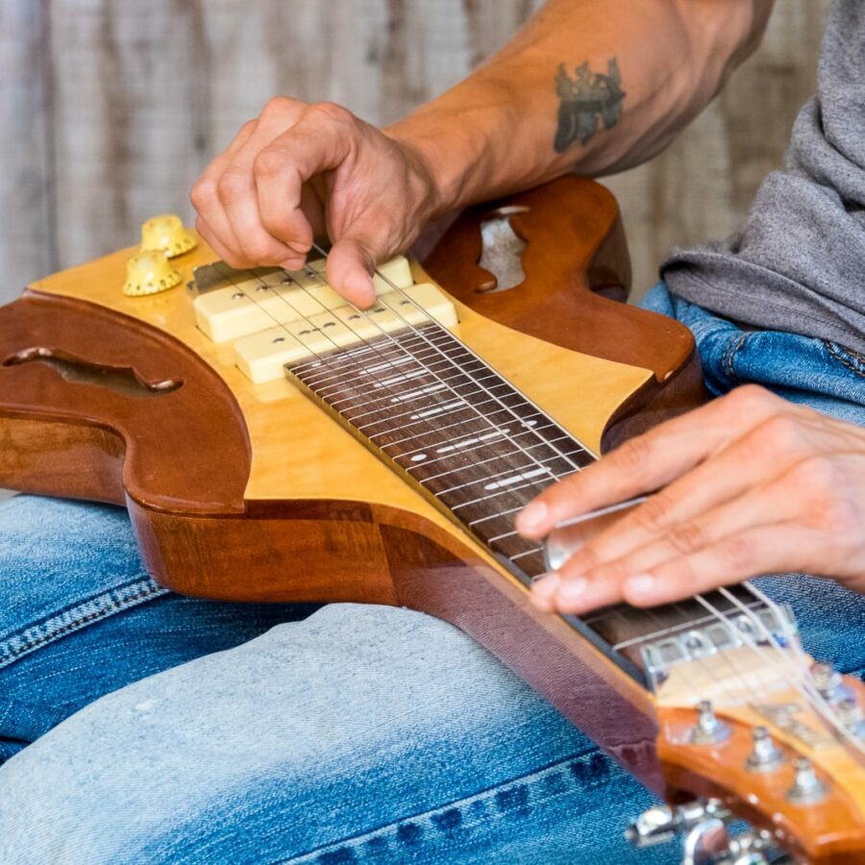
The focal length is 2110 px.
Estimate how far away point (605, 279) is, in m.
1.79
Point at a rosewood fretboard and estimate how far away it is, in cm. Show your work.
Pixel: (471, 453)
Opposite edges: (356, 345), (682, 630)
Span in the image = √((682 - 356)² + (630 - 345)²) = 433 px
Real span ≈ 29.0 cm
Distance from the camera = focal length × real span / span in the image = 2110 × 29.0 / 433 = 141.3 cm
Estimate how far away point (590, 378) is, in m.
1.49
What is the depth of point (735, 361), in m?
1.56
